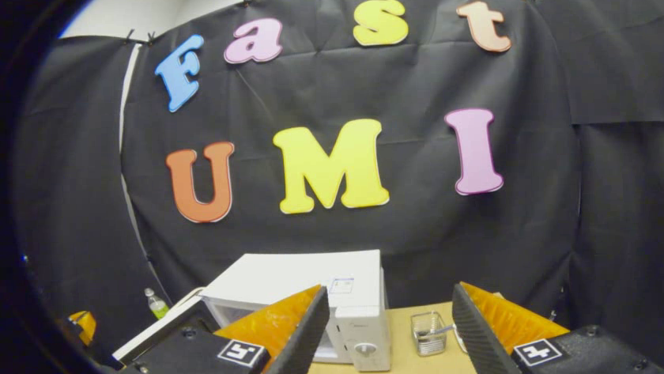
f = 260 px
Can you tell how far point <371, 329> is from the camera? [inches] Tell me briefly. Looking through the camera, point <371, 329> is about 15.5 in away.
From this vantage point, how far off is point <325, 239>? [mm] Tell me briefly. Seen from the camera, point <325, 239> lies at a depth of 831 mm.
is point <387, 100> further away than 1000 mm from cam no
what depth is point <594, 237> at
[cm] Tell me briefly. Point <594, 237> lies at roughly 52.4 cm from the camera.
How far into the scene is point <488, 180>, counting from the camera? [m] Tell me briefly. Measured from the camera, point <488, 180> is 0.717 m away.
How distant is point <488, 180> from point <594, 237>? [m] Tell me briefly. Point <594, 237> and point <488, 180> sit about 0.524 m from each other.
